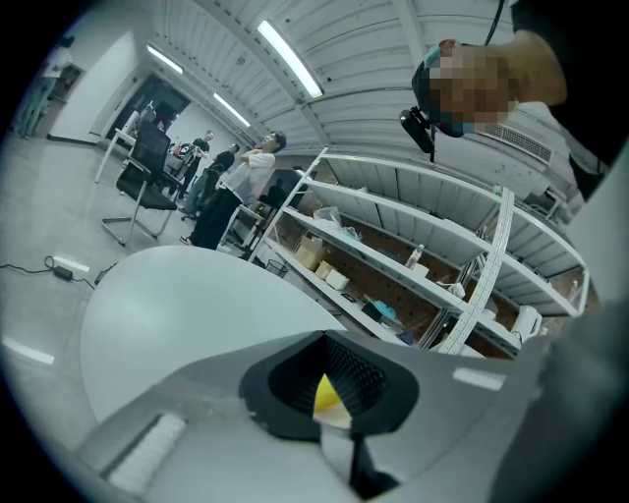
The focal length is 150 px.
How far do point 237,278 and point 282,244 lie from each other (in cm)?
203.4

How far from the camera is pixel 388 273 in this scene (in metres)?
1.35

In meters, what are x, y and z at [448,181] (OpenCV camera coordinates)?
(0.977, -0.548, 0.827)

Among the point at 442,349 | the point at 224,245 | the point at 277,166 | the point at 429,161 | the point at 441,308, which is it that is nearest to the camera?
the point at 442,349

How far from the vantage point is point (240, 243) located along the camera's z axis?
2.77 metres

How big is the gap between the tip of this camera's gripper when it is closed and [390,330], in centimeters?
104.2

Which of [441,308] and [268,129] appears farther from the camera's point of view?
[268,129]

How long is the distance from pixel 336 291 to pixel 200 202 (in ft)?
7.96

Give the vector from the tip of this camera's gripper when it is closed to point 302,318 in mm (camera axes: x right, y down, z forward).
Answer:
(-47, 109, 245)

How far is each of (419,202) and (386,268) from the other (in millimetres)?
801

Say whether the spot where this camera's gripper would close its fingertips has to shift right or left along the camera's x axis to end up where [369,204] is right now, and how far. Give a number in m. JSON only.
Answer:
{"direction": "right", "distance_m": 0.446}

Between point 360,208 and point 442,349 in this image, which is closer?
point 442,349

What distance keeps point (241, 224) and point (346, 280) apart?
2.86 meters

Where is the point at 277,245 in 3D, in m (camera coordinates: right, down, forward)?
(-0.448, -0.104, 1.621)

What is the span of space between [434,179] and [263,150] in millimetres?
1615

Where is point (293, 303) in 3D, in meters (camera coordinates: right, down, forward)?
(-0.066, 0.132, 0.386)

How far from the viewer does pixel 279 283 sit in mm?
427

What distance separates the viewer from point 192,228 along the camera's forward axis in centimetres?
188.0

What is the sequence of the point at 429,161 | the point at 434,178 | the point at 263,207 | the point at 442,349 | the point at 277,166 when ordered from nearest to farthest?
the point at 442,349
the point at 434,178
the point at 429,161
the point at 263,207
the point at 277,166

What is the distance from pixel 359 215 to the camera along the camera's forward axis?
164.2 cm

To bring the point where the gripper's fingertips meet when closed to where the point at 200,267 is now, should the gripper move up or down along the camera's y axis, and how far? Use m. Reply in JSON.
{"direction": "up", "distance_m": 0.026}

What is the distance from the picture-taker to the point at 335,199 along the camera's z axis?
1.59 m

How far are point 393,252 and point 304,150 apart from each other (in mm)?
2712

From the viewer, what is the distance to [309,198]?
2334 millimetres

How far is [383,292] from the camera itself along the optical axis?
1411mm

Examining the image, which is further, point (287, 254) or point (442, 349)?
point (287, 254)

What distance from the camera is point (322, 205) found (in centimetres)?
211.8
